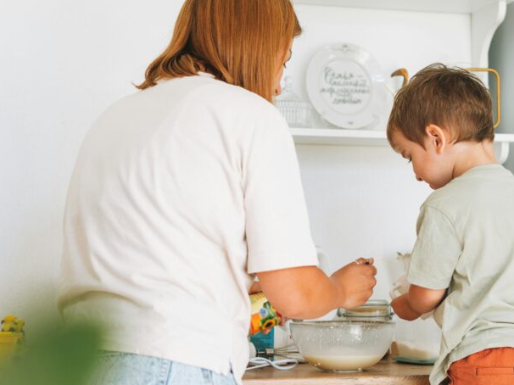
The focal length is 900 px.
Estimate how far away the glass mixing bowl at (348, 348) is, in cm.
170.3
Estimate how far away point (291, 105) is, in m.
2.13
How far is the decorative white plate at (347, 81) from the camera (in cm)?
220.9
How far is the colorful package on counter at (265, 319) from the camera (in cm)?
174.7
